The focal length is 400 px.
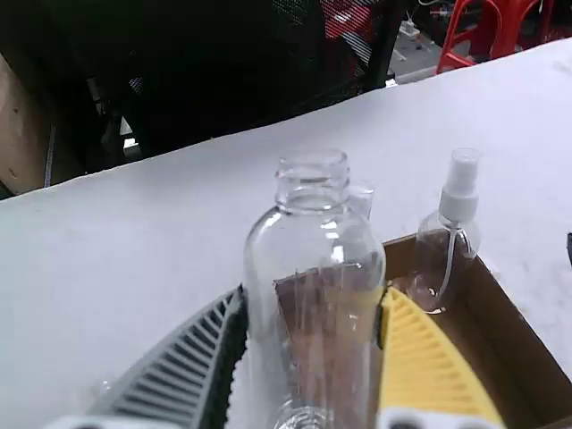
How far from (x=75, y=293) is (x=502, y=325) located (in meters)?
0.373

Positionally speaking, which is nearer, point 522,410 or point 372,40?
point 522,410

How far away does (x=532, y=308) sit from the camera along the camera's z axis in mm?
329

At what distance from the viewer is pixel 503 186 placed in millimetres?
405

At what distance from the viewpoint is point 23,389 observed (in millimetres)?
333

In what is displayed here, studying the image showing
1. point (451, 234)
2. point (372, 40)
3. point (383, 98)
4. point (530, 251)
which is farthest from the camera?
point (372, 40)

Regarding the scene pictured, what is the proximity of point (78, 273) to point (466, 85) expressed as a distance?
49.4 centimetres

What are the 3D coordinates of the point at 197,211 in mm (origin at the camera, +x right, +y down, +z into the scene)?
(-96, -6, 436)

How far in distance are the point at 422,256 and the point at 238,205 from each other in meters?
0.205

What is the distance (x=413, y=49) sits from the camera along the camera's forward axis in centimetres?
178.5

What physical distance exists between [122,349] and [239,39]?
0.414 metres

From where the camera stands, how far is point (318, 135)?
0.485 meters

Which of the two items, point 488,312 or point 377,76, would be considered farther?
point 377,76

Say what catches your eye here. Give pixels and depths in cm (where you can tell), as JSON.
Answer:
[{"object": "box wall", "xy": [509, 340], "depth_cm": 29.6}, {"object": "clear open-necked bottle", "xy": [314, 267]}]

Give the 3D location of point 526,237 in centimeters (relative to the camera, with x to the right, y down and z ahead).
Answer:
(22.0, 1.9, 37.0)

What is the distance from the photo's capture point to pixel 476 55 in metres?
1.508

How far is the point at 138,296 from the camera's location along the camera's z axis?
377 millimetres

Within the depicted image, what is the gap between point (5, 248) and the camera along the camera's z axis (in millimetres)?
439
